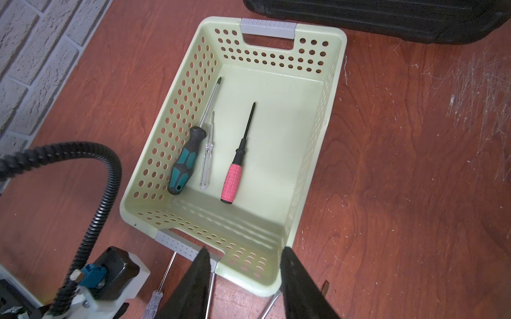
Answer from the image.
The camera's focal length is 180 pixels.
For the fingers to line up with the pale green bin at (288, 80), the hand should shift 6.4cm to the right.
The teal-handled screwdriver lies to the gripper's left.
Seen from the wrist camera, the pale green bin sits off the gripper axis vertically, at 6.1cm up.
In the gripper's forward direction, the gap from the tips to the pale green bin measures 26.7cm.
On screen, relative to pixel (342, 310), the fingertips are higher.
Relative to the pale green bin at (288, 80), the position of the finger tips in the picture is lower.
